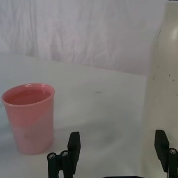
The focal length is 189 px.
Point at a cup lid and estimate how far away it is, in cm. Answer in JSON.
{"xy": [30, 116], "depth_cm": 23.6}
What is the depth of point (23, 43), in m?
0.802
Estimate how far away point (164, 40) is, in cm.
15.6
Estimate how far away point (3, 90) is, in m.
0.456
